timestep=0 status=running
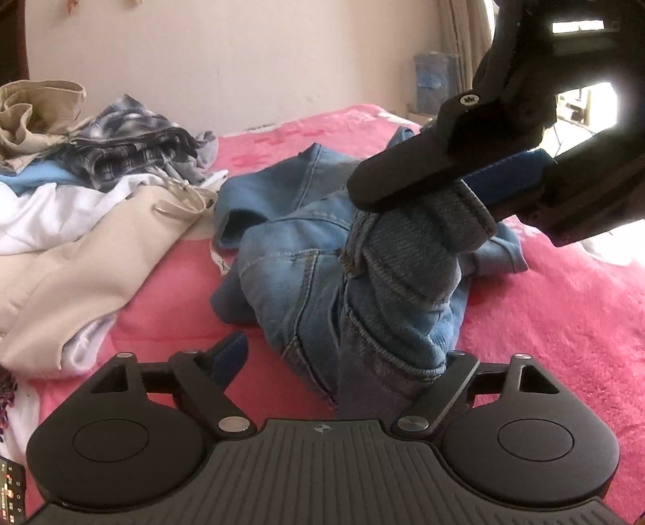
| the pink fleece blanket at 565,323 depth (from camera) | 183mm |
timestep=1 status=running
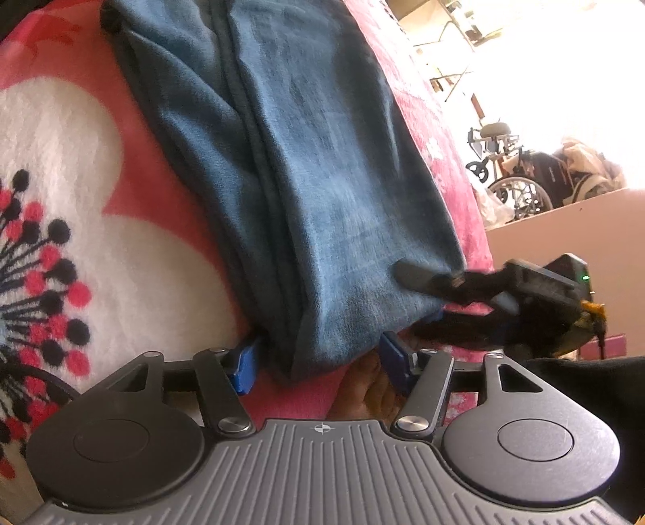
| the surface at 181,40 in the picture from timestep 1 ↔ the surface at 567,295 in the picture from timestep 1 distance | 279mm |
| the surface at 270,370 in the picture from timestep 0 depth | 190mm |
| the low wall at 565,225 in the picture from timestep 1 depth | 917mm |
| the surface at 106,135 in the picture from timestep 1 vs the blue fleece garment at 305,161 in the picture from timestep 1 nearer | the surface at 106,135 in the picture from timestep 1 |
